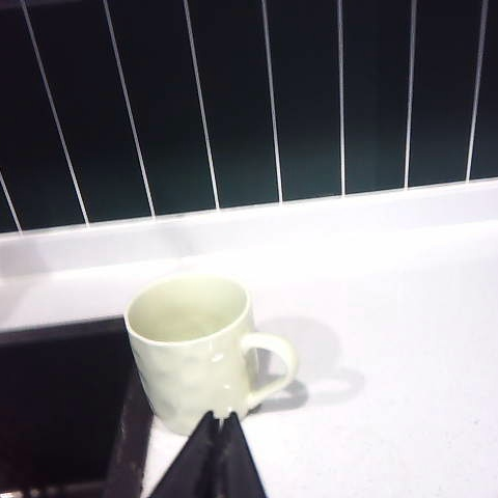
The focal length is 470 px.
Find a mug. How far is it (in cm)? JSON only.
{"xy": [210, 374], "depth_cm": 31.3}
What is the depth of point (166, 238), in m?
0.569
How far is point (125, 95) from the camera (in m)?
0.502
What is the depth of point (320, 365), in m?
0.400
